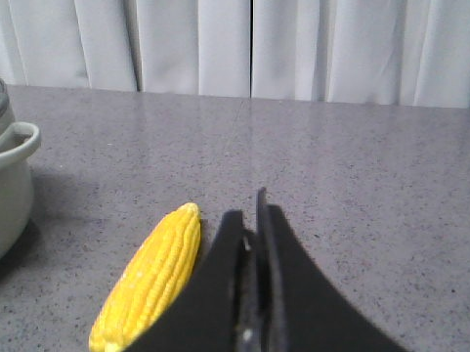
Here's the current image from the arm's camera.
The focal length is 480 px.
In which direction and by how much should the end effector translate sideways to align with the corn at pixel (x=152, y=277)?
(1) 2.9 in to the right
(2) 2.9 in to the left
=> (2) 2.9 in to the left
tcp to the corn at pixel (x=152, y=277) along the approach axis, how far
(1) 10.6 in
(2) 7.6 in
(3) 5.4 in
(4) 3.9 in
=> (2) 7.6 in
